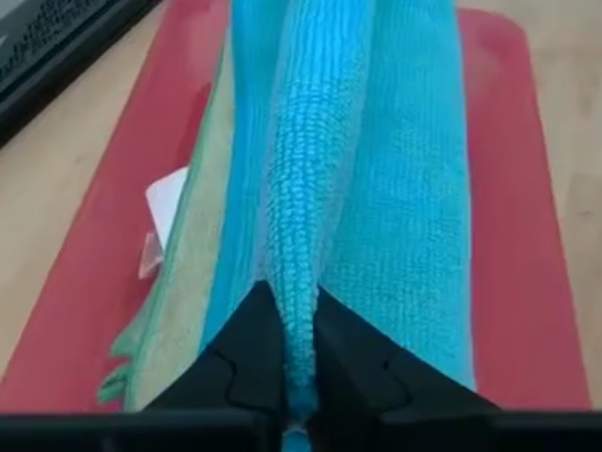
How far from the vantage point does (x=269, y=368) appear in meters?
0.069

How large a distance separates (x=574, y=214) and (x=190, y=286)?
0.229 meters

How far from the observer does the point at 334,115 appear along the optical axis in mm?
124

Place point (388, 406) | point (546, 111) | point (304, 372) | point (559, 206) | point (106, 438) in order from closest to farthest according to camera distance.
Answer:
1. point (106, 438)
2. point (388, 406)
3. point (304, 372)
4. point (559, 206)
5. point (546, 111)

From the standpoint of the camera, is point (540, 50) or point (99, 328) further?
point (540, 50)

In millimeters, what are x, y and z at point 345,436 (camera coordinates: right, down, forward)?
(6, 29, 71)

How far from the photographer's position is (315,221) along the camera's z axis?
0.352 ft

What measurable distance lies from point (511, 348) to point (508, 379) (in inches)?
0.55

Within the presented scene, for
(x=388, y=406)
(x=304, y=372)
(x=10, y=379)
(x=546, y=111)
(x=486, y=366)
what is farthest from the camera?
(x=546, y=111)

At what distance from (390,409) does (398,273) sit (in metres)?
0.092

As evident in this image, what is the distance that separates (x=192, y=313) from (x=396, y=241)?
0.071 metres

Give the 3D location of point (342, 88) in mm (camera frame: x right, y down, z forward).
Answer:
(10, -34, 129)

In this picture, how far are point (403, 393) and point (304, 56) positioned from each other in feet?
0.305

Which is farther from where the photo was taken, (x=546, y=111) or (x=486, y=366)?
(x=546, y=111)

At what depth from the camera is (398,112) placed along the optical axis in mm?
176

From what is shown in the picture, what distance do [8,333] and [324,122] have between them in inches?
7.64

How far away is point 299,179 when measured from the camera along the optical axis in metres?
0.112

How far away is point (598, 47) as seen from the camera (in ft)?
1.276

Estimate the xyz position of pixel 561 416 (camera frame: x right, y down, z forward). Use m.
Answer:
(0.018, 0.013, 0.038)

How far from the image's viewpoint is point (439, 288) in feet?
0.505

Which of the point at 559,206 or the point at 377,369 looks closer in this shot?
the point at 377,369

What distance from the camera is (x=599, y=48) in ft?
1.273

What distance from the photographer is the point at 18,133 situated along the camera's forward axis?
0.965 feet
